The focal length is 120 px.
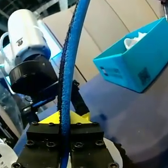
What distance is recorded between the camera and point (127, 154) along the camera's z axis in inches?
7.50

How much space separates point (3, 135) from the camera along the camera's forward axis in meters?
2.056

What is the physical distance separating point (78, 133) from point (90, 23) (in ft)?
7.644

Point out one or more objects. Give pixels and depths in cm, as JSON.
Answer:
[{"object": "insole", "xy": [77, 34], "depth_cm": 6.6}]

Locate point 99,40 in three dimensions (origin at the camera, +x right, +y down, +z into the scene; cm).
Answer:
(33.6, -85.0, 213.6)

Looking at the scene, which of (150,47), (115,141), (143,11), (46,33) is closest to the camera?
(115,141)

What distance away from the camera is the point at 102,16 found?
206.0 cm

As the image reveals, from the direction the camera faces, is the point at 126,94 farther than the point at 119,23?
No

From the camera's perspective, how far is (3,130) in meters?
2.078

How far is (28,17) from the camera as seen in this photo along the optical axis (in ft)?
0.840

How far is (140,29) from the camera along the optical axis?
51.1cm

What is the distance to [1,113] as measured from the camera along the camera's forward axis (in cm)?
215.5

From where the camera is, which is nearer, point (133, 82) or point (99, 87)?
point (133, 82)

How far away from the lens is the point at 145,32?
1.595 feet

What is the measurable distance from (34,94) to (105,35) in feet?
7.288

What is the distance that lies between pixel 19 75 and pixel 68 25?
6.716 ft

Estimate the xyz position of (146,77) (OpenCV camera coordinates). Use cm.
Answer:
(20.8, -1.6, 33.7)

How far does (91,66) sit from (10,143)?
2393 millimetres
